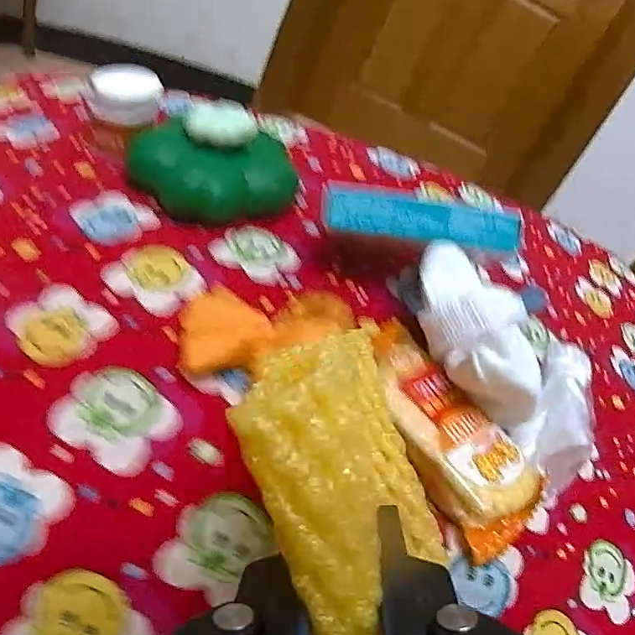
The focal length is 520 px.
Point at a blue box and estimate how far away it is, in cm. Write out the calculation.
Pixel: (418, 222)
Endpoints: (321, 204), (522, 233)
Size in the image = √((522 − 321)² + (233 − 204)²) = 203 px
True size ≈ 9.0 cm
Depth = focal length × true size / size in the image = 520 × 9.0 / 203 = 23.1 cm
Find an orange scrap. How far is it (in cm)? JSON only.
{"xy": [217, 335], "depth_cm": 18.3}
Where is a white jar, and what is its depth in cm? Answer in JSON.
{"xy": [122, 94], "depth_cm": 22.2}
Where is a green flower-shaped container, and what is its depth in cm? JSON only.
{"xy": [213, 168], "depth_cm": 23.1}
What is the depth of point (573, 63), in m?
1.27
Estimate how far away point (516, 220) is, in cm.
21.4
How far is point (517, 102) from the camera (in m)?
1.43
